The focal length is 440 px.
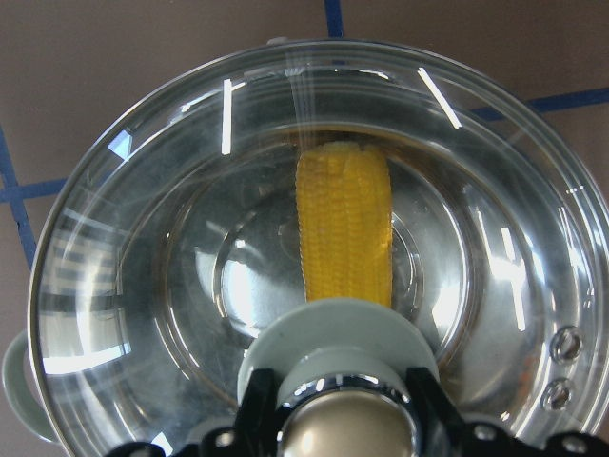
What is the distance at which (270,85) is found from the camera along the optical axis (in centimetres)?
17.4

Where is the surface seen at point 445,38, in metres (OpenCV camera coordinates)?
(0.089, -0.124, 0.290)

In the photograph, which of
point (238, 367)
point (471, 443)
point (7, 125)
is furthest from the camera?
point (7, 125)

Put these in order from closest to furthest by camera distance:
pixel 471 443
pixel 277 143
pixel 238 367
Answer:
pixel 471 443 → pixel 277 143 → pixel 238 367

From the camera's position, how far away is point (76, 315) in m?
0.185

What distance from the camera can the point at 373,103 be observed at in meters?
0.181

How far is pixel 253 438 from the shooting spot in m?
0.112

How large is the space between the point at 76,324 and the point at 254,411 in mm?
104

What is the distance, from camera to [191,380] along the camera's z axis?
24.8 centimetres

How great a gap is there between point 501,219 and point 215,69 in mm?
141

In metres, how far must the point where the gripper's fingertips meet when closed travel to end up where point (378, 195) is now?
0.099

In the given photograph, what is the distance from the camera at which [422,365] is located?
14.7 centimetres

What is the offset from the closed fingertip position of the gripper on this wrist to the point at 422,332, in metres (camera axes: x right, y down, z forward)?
(0.064, 0.011, 0.133)

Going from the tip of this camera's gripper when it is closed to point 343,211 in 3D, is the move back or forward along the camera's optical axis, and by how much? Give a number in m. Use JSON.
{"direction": "forward", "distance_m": 0.059}

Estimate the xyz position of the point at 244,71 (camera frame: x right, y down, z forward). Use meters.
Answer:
(-0.025, -0.059, 0.168)

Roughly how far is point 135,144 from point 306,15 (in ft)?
0.560

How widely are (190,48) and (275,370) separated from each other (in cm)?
22.8

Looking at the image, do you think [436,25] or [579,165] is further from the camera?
[436,25]

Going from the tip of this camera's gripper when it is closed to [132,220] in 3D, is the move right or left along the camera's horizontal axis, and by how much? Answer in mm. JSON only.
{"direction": "left", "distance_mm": 86}

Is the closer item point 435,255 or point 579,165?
point 579,165

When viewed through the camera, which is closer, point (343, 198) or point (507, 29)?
point (343, 198)

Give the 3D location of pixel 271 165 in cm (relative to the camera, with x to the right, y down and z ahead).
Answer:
(-2.2, -3.4, 24.8)

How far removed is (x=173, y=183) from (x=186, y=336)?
110 millimetres

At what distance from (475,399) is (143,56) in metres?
0.292

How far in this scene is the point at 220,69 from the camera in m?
0.165

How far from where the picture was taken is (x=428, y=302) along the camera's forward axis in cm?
29.1

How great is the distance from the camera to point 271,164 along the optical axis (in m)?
0.247
